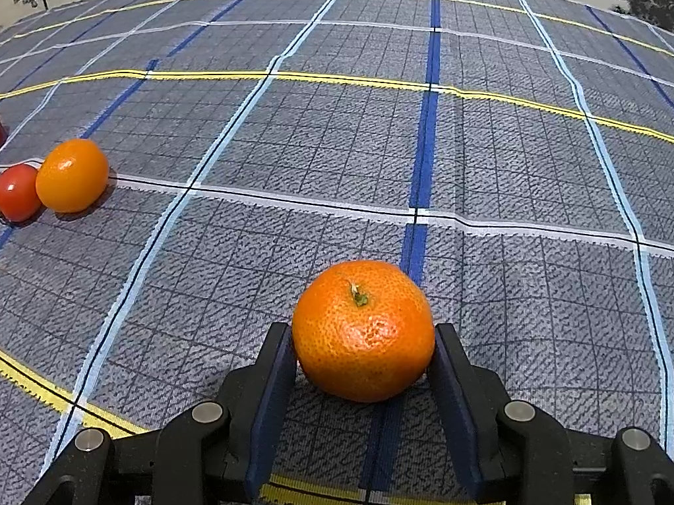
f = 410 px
Is the mandarin near (363,330) more than 1.5 centimetres wide, edge to edge? Answer yes or no.

yes

If you measured from the camera, would the small red tomato near (15,199) or the mandarin near (363,330) be closer?

the mandarin

